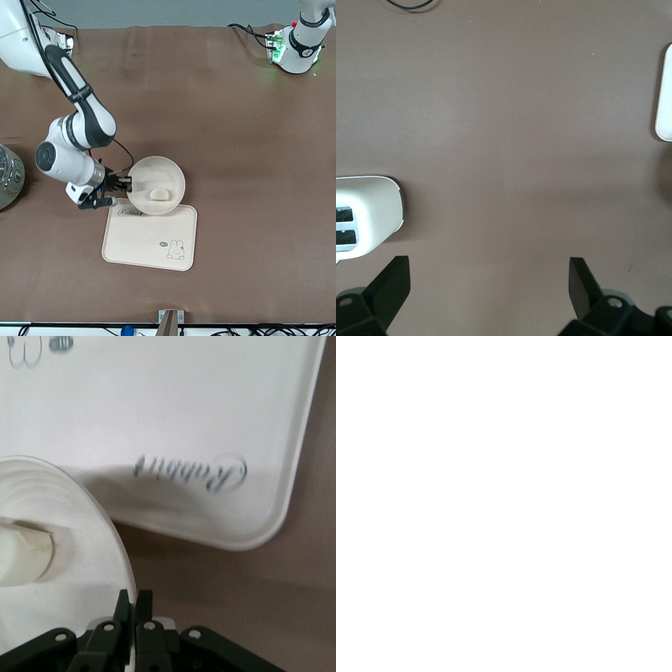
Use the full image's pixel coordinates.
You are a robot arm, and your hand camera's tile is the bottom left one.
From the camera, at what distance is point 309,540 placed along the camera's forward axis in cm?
18.1

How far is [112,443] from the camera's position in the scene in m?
0.220

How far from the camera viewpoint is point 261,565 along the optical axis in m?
0.194

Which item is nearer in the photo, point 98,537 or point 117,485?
point 98,537

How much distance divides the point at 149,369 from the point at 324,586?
0.192 meters

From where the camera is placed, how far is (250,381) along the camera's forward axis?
0.582 ft

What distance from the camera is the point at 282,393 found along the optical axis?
17.2 cm

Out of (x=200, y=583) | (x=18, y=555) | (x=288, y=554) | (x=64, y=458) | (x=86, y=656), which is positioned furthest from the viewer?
(x=64, y=458)

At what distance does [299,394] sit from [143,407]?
10.5cm

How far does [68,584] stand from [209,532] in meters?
0.106

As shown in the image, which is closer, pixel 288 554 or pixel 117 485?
pixel 288 554

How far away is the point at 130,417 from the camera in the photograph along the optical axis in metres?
0.211

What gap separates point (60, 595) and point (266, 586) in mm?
146

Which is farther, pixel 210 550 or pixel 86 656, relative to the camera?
pixel 210 550

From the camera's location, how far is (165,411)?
0.657ft

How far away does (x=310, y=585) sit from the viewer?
0.604ft

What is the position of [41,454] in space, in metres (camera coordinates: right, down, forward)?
(-0.119, -0.046, 0.250)

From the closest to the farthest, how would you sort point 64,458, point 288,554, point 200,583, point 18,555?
point 18,555 → point 288,554 → point 200,583 → point 64,458

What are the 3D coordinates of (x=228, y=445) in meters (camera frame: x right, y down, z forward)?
(0.040, -0.039, 0.187)

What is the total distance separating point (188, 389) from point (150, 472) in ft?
0.212

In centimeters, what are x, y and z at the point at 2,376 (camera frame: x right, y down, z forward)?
(-16.3, -12.6, 26.0)

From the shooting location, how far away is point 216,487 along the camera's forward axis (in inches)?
7.63

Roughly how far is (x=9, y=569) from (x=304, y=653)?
0.204m
